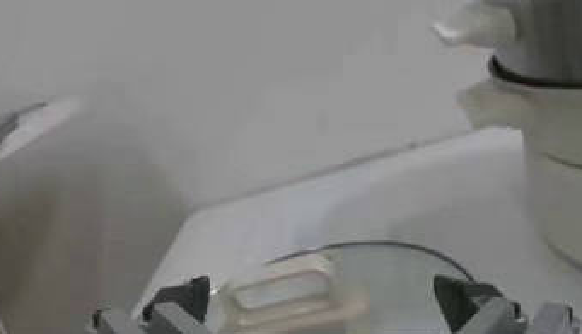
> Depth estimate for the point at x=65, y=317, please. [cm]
Looks like 89.9 cm.
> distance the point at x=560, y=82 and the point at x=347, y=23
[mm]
About 402 mm, straight-line.
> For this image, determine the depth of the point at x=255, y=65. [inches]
The camera is 29.0 in from the point at x=255, y=65.
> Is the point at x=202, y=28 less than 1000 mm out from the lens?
Yes
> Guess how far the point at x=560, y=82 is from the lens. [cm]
About 33.9 cm.
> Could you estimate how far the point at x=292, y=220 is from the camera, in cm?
Depth: 66.3 cm.
